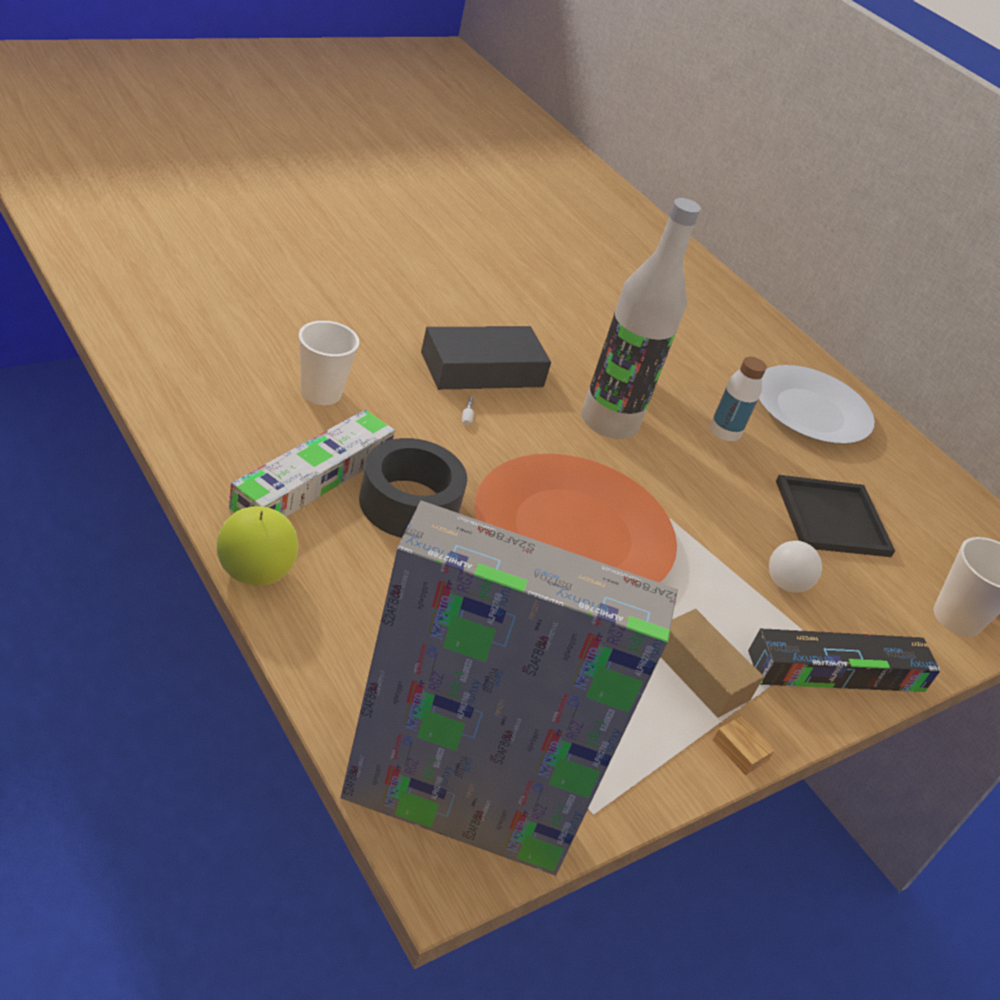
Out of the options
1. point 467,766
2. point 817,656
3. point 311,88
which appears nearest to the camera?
point 467,766

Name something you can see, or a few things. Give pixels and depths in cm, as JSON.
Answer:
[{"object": "box", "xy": [710, 664], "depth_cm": 112.7}, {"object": "plate", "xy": [816, 404], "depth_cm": 158.5}]

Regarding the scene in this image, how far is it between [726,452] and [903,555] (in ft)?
0.805

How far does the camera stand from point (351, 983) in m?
1.520

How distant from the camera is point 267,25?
2.083 metres

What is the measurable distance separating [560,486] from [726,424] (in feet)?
0.884

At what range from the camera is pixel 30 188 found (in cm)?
155.9

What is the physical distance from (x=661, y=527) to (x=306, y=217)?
727mm

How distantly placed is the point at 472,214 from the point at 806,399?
1.907 feet

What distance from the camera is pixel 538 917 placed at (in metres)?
1.649

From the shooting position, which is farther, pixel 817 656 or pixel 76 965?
pixel 76 965

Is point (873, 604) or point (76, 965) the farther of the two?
point (76, 965)

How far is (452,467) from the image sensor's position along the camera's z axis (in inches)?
49.11

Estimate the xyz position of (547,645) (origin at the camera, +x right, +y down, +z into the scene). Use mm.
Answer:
(33, 100, 800)

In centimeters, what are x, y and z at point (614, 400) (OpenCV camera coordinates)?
(13.7, -11.9, 139.6)

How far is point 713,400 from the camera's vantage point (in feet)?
5.065

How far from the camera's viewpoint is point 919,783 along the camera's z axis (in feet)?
5.695

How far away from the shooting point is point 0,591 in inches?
73.39
